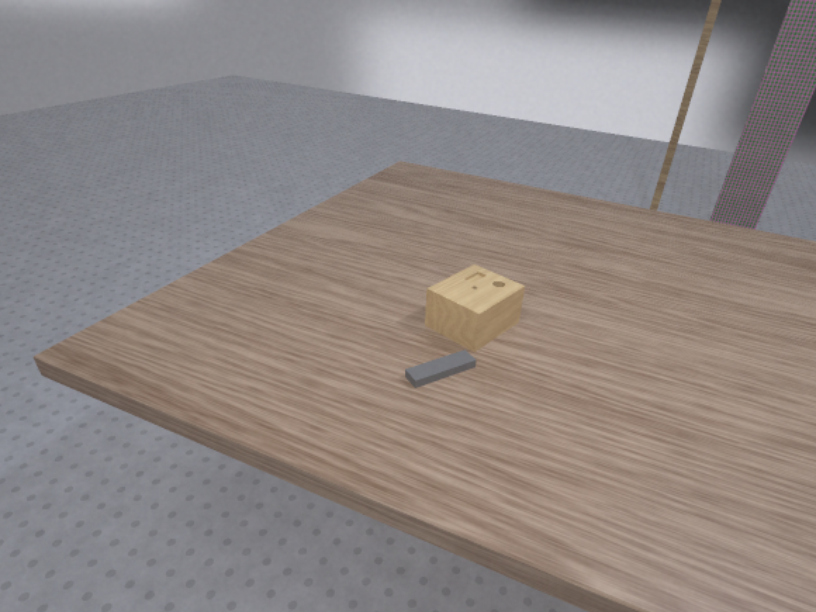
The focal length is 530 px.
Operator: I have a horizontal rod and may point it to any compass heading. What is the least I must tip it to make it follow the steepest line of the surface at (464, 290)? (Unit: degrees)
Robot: 1
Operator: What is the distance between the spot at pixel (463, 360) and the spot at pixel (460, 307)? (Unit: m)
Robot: 0.064
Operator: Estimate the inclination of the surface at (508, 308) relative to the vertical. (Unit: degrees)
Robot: 0
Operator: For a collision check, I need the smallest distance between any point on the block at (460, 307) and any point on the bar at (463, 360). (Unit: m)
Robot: 0.016
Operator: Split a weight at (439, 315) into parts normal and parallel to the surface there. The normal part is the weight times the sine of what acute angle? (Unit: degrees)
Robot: 0
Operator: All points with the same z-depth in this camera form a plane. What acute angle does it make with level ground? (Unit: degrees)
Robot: 59
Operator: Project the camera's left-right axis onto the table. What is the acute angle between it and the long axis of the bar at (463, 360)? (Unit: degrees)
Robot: 29
